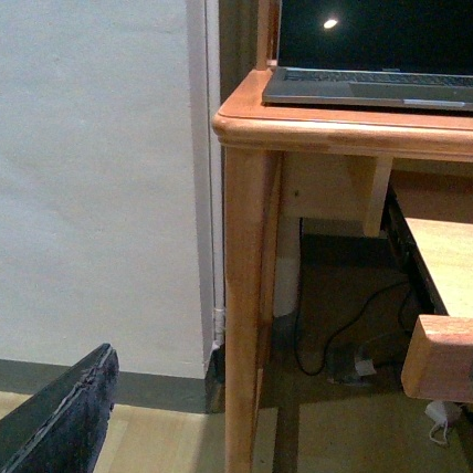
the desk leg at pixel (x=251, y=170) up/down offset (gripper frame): 4.7 cm down.
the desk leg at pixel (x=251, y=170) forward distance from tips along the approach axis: 30.1 cm.
